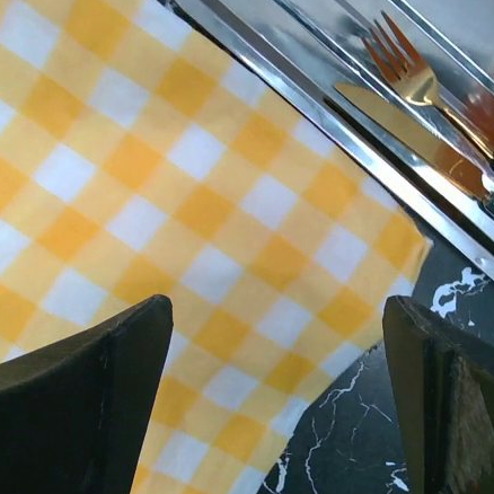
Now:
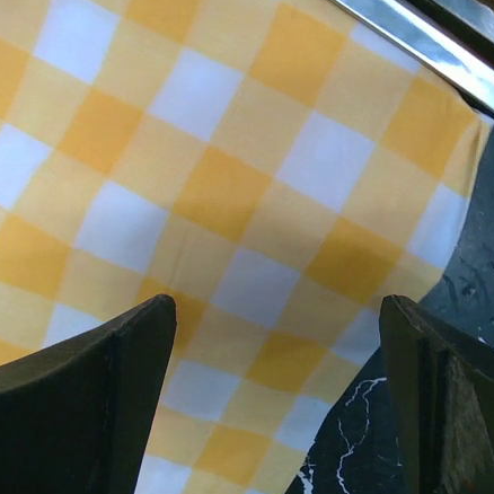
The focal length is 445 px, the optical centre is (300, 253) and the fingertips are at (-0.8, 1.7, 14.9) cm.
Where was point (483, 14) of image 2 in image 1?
[422, 166]
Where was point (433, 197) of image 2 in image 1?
[394, 280]
